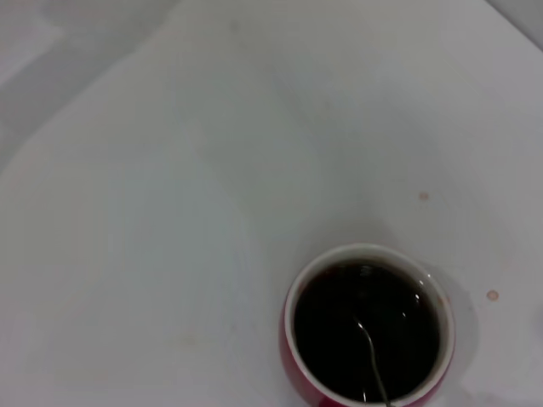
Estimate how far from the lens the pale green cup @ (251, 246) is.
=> Not in the image.
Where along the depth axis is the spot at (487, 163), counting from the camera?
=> 0.359 m.
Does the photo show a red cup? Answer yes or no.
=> Yes.
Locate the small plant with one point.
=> Can't see any small plant.
